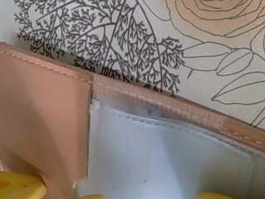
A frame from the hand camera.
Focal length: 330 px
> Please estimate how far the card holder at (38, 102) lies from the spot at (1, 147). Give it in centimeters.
4.3
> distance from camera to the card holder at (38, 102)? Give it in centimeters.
12.4
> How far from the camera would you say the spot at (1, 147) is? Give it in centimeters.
15.3
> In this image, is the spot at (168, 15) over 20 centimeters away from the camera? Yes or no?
No
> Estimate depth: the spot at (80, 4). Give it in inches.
4.4
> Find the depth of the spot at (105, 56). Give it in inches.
4.3
